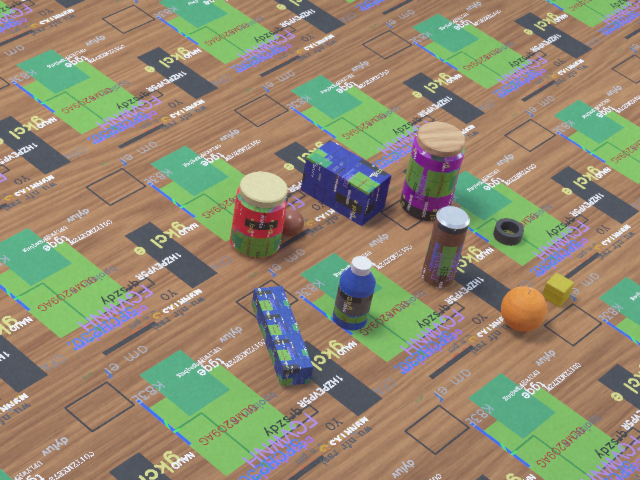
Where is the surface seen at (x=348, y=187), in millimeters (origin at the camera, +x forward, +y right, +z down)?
(2713, 47, -86)

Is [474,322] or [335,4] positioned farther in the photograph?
[335,4]

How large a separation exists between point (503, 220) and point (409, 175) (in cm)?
17.9

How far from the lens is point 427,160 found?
2689 mm

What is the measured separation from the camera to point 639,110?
3.112 metres

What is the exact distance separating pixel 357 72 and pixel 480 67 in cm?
24.6

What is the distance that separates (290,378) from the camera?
2.431 m

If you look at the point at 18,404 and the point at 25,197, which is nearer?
the point at 18,404

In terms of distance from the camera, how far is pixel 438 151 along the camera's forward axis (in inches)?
105.33

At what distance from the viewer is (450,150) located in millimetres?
2678

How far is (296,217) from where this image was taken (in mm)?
2669

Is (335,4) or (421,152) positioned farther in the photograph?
(335,4)

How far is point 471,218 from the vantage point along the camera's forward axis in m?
2.797

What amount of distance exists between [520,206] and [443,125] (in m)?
0.224

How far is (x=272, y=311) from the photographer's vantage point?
98.55 inches

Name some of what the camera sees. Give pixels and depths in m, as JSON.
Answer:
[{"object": "block", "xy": [557, 289], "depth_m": 2.643}, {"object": "ball", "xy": [293, 223], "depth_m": 2.665}]

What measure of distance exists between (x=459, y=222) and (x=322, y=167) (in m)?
0.279

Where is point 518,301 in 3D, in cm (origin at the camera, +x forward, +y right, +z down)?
(256.5, 30.7, 9.5)
